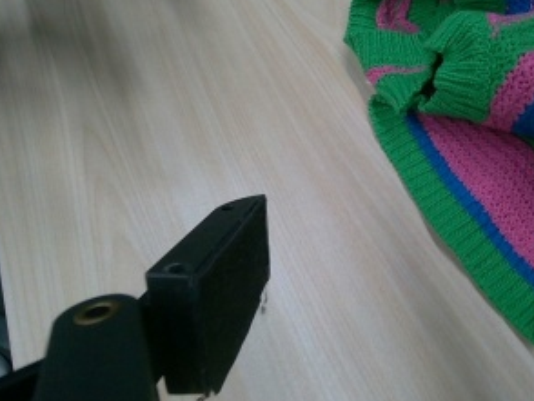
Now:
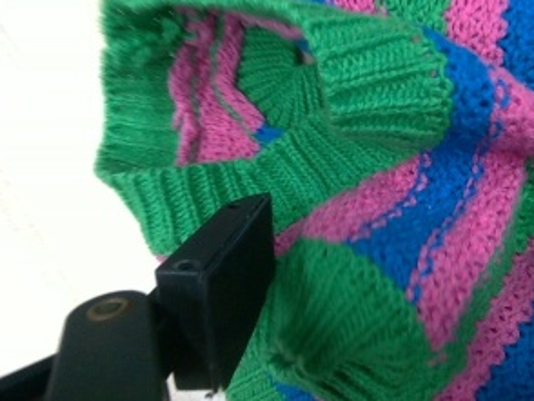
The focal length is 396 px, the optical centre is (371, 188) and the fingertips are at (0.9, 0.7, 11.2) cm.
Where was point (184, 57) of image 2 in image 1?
[384, 3]
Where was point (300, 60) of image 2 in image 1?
[438, 4]
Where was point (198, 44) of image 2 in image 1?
out of view
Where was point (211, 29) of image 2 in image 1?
out of view
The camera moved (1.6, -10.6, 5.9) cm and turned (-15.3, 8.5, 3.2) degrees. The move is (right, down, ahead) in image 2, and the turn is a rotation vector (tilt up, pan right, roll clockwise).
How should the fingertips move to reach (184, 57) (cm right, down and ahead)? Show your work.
Match in image 1: (384, 3)
Lens distortion: small
Without the rotation = (384, 3) rotated by (15.3, -8.5, -3.2) degrees = (306, -150)
Shift in y = -150 − 57 = -207 px
Pixels from centre = -150 − 188 = -338 px
Depth = (focal length × move down − pixels from centre × move ahead) ÷ shift = (396 × (-10.6) − (-338) × 5.9) ÷ (-207) = (-4197.6 − (-1994.2)) ÷ (-207) = -2203.4 ÷ (-207) = 10.6 cm
Right of the camera = (x − centre x) × depth ÷ focal length = (184 − 371) × 10.6 ÷ 396 = -5.0 cm
Down from the camera = (y − centre y) × depth ÷ focal length = (57 − 188) × 10.6 ÷ 396 = -3.5 cm
Offset = (right, down, depth) − fingertips = (-5.0, -3.5, 10.6) − (0.9, 0.7, 11.2) = (-5.9, -4.2, -0.6) cm
Would the fingertips close on that exact spot? no
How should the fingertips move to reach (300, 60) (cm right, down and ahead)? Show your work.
Match in image 1: (438, 4)
Lens distortion: small
Without the rotation = (438, 4) rotated by (15.3, -8.5, -3.2) degrees = (370, -146)
Shift in y = -146 − 60 = -206 px
Pixels from centre = -146 − 188 = -334 px
Depth = (focal length × move down − pixels from centre × move ahead) ÷ shift = (396 × (-10.6) − (-334) × 5.9) ÷ (-206) = (-4197.6 − (-1970.6)) ÷ (-206) = -2227 ÷ (-206) = 10.8 cm
Right of the camera = (x − centre x) × depth ÷ focal length = (300 − 371) × 10.8 ÷ 396 = -1.9 cm
Down from the camera = (y − centre y) × depth ÷ focal length = (60 − 188) × 10.8 ÷ 396 = -3.5 cm
Offset = (right, down, depth) − fingertips = (-1.9, -3.5, 10.8) − (0.9, 0.7, 11.2) = (-2.8, -4.2, -0.4) cm
Would the fingertips close on that exact spot? no
